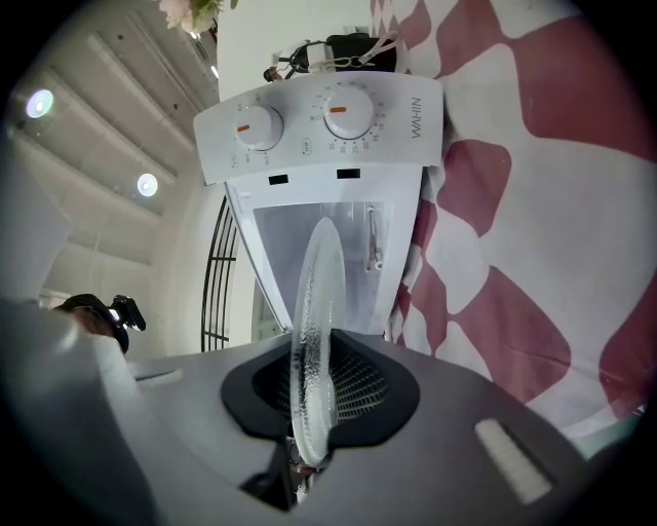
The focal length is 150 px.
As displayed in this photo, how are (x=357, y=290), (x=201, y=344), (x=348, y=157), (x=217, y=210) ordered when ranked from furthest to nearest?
(x=217, y=210), (x=201, y=344), (x=357, y=290), (x=348, y=157)

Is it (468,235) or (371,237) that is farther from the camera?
(371,237)

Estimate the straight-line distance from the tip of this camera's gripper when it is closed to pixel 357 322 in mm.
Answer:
264

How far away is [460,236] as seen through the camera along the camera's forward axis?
114mm

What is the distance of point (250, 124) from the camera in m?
0.09

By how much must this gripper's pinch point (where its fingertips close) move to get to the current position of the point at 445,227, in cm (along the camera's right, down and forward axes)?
(12.3, -8.4, 2.7)

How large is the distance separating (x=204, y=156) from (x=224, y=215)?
3.41 m

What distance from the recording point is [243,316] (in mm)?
2214

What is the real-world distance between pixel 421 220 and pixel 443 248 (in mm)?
59

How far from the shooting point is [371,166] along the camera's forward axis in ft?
0.47

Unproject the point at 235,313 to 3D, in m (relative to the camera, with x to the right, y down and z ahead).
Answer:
(-1.556, 0.921, 2.226)

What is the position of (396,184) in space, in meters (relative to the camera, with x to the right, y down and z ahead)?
(0.071, -0.079, 0.149)

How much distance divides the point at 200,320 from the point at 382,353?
11.467ft

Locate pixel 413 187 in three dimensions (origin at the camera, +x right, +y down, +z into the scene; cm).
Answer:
(9.1, -7.7, 14.9)

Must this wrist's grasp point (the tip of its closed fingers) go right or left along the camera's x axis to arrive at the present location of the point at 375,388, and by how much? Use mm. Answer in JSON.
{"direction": "right", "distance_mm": 29}

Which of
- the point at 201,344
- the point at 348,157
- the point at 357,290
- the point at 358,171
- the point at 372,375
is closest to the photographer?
the point at 372,375

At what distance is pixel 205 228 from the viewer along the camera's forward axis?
261.0 centimetres

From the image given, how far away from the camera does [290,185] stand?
161 millimetres

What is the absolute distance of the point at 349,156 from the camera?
0.11m

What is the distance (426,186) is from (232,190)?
241mm

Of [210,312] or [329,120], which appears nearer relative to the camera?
[329,120]

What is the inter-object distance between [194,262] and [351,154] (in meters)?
3.59

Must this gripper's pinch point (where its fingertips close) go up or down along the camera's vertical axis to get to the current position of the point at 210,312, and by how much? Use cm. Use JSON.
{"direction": "down", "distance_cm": 98.1}

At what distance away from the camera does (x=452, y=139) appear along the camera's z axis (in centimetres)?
9.9

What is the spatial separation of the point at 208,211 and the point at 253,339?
2693 mm

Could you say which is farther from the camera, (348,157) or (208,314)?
(208,314)

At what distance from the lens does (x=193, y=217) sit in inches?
103.02
